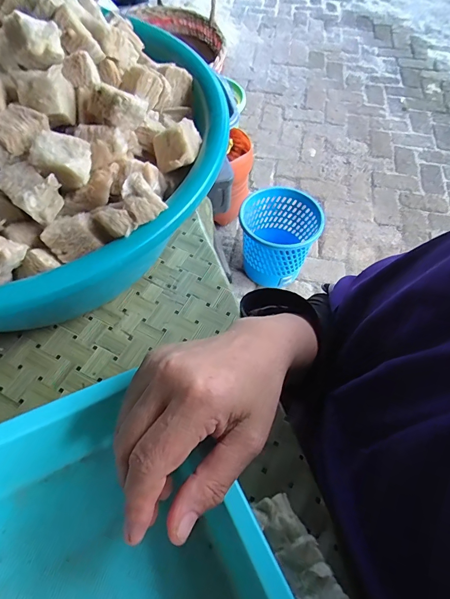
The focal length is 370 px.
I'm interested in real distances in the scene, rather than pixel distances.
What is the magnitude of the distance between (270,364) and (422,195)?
66.30 inches

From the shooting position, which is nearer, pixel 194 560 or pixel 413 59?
pixel 194 560

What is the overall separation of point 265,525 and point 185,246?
24.8 cm

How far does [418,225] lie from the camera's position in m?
1.498

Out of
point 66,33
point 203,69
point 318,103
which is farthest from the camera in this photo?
point 318,103

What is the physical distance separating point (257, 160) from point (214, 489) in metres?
1.593

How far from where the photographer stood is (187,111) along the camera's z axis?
30.6cm

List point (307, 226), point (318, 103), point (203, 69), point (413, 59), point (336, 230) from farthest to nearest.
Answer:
point (413, 59)
point (318, 103)
point (336, 230)
point (307, 226)
point (203, 69)

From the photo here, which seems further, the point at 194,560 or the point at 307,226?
the point at 307,226

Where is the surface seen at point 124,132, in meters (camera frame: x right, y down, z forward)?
(-0.064, -0.107, 0.233)

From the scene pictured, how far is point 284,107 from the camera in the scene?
1838 mm

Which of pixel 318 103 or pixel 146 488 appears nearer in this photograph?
pixel 146 488

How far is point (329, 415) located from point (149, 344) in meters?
0.156

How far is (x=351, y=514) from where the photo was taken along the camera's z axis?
0.247 m

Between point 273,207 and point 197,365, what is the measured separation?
1136mm

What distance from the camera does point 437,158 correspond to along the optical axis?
68.88 inches

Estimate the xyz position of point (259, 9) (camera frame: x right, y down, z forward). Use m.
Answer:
(0.221, -1.844, 2.297)

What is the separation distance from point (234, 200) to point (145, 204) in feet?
3.846

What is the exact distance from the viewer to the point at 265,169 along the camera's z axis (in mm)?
1597

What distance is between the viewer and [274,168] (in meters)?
1.616

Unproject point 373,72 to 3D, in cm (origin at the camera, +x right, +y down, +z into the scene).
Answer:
(86.0, -131.8, 210.4)

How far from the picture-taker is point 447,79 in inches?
83.91

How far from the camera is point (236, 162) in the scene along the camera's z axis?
4.055 ft
